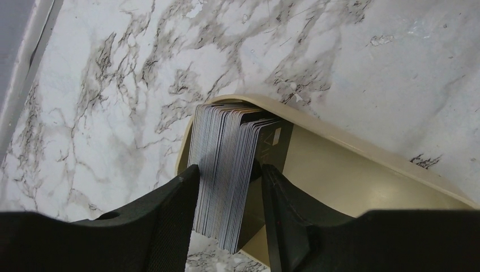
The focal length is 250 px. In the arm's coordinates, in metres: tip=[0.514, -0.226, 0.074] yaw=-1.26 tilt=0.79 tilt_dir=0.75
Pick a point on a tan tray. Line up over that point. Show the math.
Tan tray: at (351, 170)
Going straight down, the gripper lands at: (230, 169)
Error right in the picture ≈ 0.069 m
Error up in the picture ≈ -0.007 m
Picture right, in the arm's axes = (cos(yaw), sin(yaw)) = (cos(-1.26), sin(-1.26)) = (0.306, -0.952)
Picture up, in the arm's axes = (-sin(yaw), cos(yaw)) = (0.952, 0.306)
Move = error right × picture right + error up × picture up = 0.069 × (0.306, -0.952) + (-0.007) × (0.952, 0.306) = (0.014, -0.068) m
Goal = tip + move = (0.514, -0.226) + (0.014, -0.068) = (0.528, -0.294) m
Distance to move = √(0.014² + (-0.068)²) = 0.069 m
Lined up to begin with (within 0.02 m)? 0.069 ≥ 0.02, so no
